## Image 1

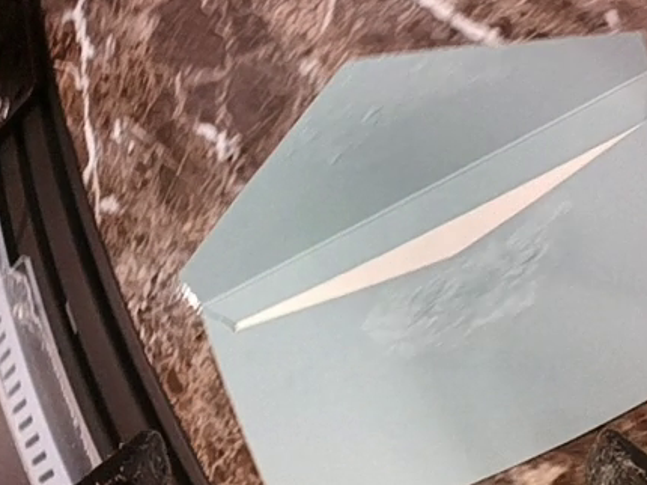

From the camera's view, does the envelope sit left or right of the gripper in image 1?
right
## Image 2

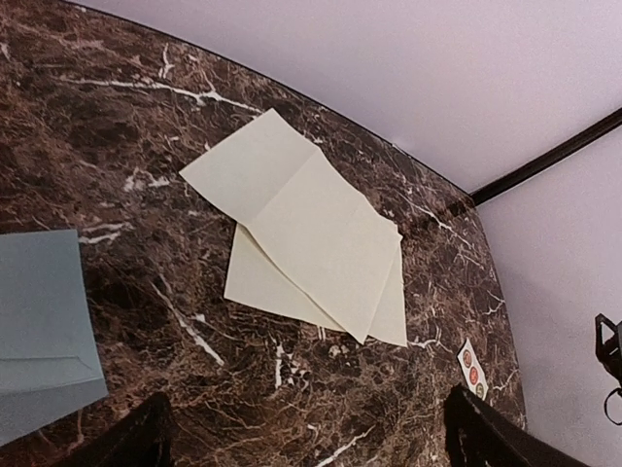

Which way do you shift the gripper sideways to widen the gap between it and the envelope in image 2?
right
